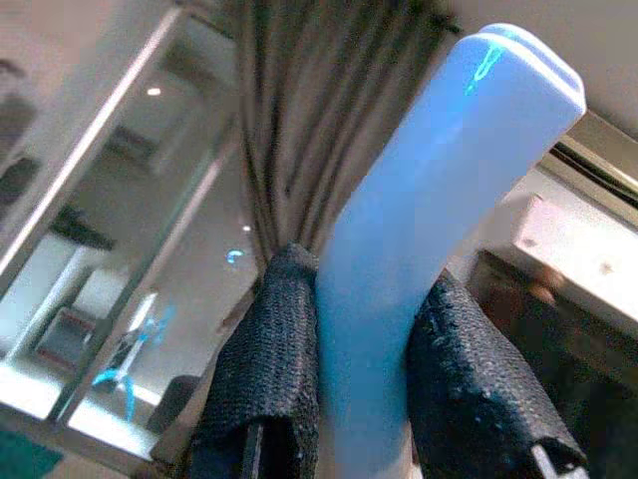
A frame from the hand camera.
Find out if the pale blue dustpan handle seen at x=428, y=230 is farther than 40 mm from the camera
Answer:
yes
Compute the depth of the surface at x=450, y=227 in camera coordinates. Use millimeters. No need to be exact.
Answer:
71 mm
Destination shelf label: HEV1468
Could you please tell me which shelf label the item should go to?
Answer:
The item should go to the shelf labelled HEV1468.
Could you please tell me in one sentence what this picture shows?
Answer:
Two dark, textured gripper fingers are holding a smooth, pale blue, handle-like object in an indoor room.
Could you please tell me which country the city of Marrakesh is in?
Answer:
Morocco
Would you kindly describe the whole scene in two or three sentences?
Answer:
A long, pale blue object is held upright between two black, textured gripper fingers in the foreground. Behind it, the tilted view shows a long curtain beside large glass panes with reflections of lights. The background is blurry, with a pale box-like shape and a dark area on the right.
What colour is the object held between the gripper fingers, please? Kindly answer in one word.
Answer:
Blue
